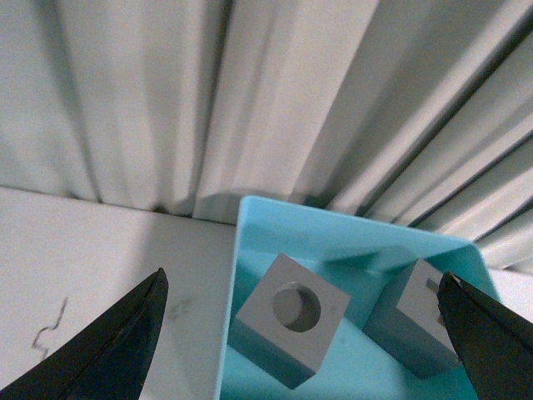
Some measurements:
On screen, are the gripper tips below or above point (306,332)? above
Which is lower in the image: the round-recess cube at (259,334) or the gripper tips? the round-recess cube at (259,334)
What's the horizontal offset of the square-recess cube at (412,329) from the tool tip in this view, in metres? 0.149 m right
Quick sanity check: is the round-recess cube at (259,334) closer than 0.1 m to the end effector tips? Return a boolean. false
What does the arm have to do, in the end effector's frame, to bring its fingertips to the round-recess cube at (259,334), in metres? 0.015 m left, 0.182 m down, 0.124 m forward
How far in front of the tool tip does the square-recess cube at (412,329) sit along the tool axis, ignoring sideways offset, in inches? 6.5 in
